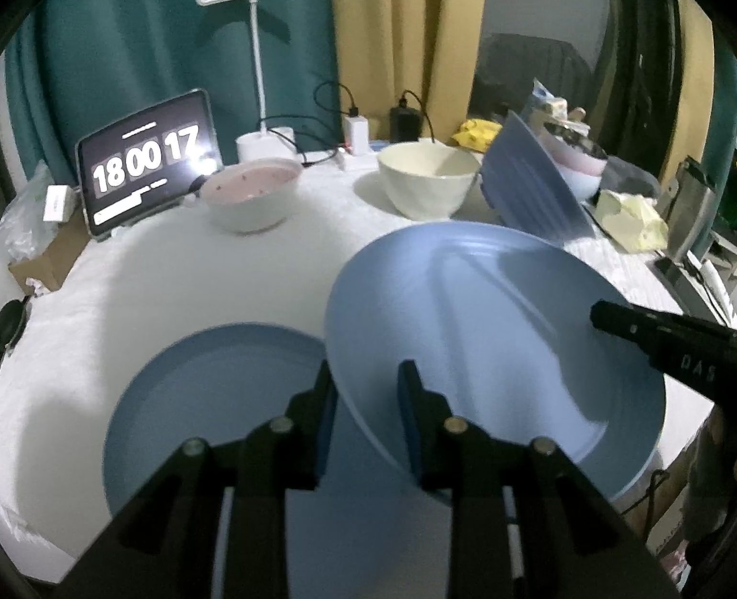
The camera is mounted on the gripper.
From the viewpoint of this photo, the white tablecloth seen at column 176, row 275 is 26 cm away.
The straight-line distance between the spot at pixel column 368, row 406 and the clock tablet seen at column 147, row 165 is 47 cm.
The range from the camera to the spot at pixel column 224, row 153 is 42 cm.
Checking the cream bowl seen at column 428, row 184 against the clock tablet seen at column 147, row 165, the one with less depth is the cream bowl.
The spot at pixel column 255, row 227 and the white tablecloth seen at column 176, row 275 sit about 10 cm from each other.
